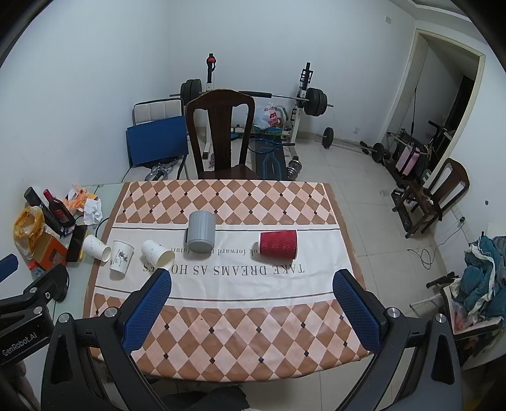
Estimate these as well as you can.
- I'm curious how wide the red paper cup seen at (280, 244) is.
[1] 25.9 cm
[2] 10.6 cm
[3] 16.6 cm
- 2
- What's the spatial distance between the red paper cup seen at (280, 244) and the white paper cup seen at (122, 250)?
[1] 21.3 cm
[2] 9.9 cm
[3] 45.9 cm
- 3
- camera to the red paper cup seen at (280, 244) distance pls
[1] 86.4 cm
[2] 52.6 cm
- 2
